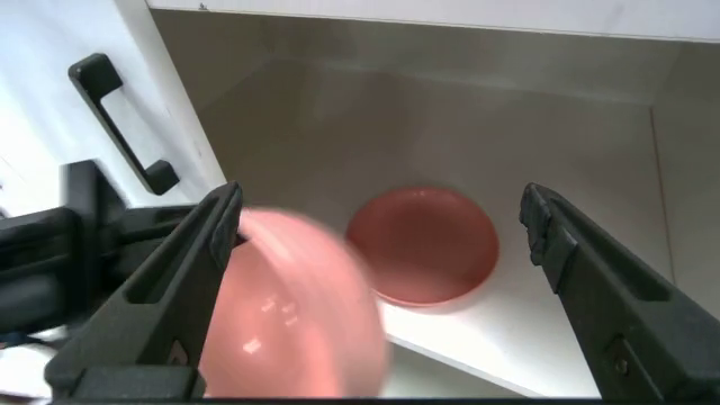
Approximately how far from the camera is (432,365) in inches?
12.51

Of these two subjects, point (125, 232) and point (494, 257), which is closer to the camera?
point (125, 232)

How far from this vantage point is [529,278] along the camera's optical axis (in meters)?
0.348

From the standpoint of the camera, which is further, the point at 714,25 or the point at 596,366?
the point at 714,25

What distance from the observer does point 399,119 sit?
53.1cm

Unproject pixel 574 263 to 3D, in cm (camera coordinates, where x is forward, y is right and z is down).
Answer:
(9.5, 5.6, 1.6)

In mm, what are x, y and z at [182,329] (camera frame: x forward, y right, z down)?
(77, -38, 27)

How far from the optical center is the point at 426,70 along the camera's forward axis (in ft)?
1.968

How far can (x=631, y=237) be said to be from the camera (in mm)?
357

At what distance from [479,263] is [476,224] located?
4.7 cm

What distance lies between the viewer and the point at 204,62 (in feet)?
1.969

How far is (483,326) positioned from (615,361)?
0.868 ft

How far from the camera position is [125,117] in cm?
25.3

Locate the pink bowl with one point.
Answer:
[299,309]

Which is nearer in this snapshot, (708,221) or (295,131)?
(708,221)

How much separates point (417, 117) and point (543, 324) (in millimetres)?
322

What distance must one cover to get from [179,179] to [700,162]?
0.451 meters

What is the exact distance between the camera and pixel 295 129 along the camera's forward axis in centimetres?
55.7
